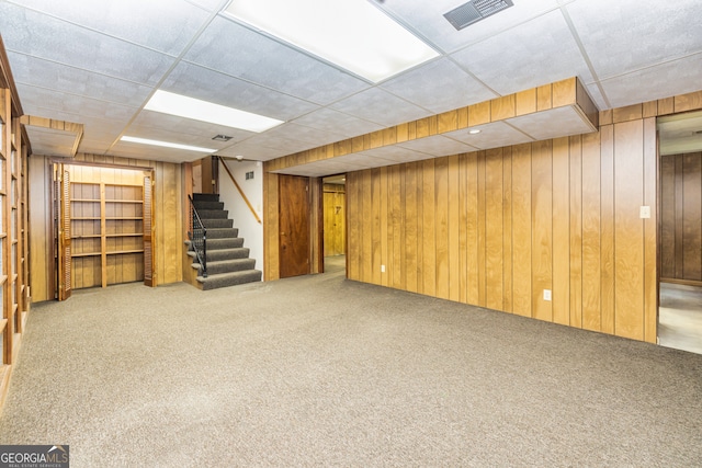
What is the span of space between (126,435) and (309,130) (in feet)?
10.3

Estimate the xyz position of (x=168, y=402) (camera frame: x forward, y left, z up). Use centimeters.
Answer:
(219, 120, -111)

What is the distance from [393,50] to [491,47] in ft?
2.01

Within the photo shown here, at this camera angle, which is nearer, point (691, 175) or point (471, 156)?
point (471, 156)

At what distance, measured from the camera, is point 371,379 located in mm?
2500

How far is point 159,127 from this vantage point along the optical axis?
3.65 m

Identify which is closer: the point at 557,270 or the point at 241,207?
the point at 557,270

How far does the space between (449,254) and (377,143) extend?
192 centimetres

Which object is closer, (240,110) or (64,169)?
(240,110)

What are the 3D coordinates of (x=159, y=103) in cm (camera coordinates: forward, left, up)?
(306, 176, 120)

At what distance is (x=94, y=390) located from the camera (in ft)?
7.67

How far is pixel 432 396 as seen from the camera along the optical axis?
227cm

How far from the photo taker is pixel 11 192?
277 centimetres

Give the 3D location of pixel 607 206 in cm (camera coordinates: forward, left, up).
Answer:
(337, -259, 28)

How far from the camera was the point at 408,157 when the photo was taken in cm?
467

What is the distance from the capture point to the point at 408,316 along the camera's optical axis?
404 centimetres

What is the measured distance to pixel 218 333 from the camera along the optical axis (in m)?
3.46

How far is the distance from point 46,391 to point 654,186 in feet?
17.1

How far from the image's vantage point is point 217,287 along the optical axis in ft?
18.3

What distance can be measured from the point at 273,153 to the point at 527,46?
3984 mm

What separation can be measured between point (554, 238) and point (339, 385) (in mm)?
2925

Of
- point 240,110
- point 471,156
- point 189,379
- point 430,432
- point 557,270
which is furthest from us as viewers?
point 471,156

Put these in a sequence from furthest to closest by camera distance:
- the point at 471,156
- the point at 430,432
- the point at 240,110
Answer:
the point at 471,156, the point at 240,110, the point at 430,432
